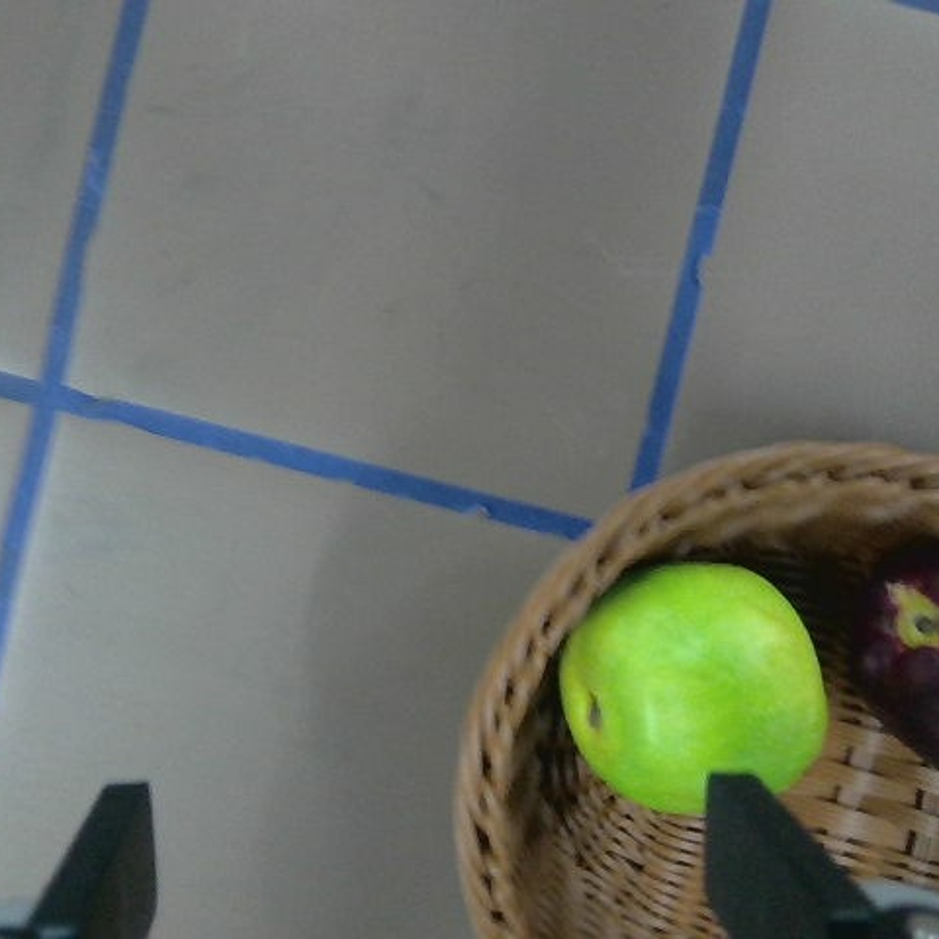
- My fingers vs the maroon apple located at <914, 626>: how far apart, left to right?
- Roughly 17.1 cm to the right for the maroon apple located at <914, 626>.
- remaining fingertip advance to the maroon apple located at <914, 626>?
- The maroon apple located at <914, 626>: 13.5 cm.
